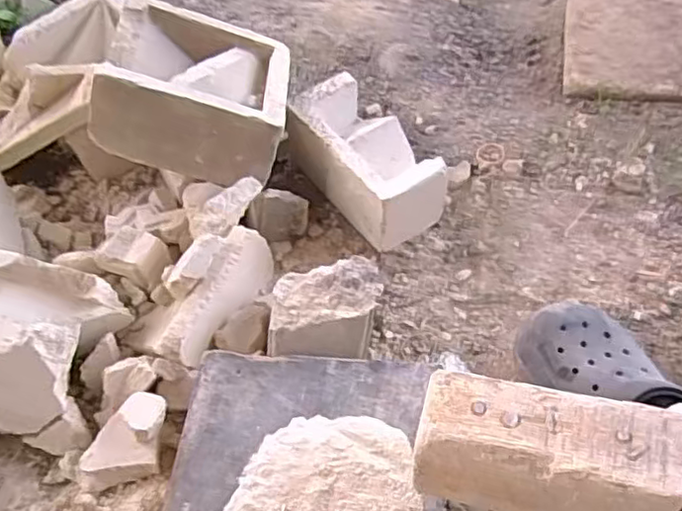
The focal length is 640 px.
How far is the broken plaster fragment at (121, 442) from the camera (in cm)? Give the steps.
Endpoints: (130, 395), (130, 482)
Actual size ≈ 8.4 cm
Size in the image = 482 − 395 = 87 px
Distance = focal length × actual size ÷ size in the image = 640 × 8.4 ÷ 87 = 61.8 cm
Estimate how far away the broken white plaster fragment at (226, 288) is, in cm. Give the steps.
Endpoints: (264, 239), (181, 363)
Actual size ≈ 16.5 cm
Size in the image = √((264 − 181)² + (363 − 239)²) = 149 px
Distance = focal length × actual size ÷ size in the image = 640 × 16.5 ÷ 149 = 70.9 cm
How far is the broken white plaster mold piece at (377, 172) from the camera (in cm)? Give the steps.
Endpoints: (298, 94), (431, 227)
Actual size ≈ 23.7 cm
Size in the image = √((431 − 298)² + (227 − 94)²) = 188 px
Distance = focal length × actual size ÷ size in the image = 640 × 23.7 ÷ 188 = 80.7 cm
